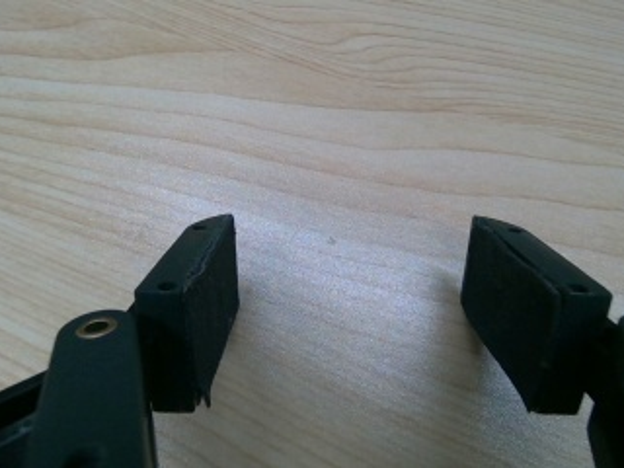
[INFO] farther from camera (the spot at pixel [6, 223] vs the spot at pixel [410, 420]): spot at pixel [6, 223]
[INFO] the spot at pixel [408, 65] depth estimate (cm): 14.8
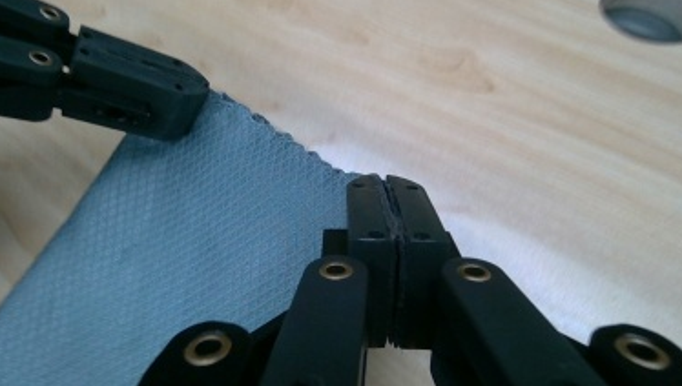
[INFO] farther from camera (the spot at pixel [334, 0] vs the spot at pixel [22, 335]): spot at pixel [334, 0]
[INFO] the spot at pixel [418, 11] depth estimate (cm): 20.9
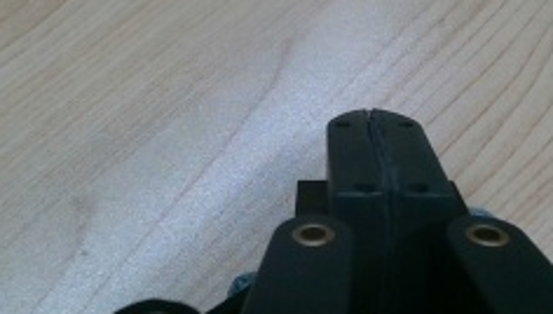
[INFO] the spot at pixel [437, 284] depth estimate (cm): 7.8
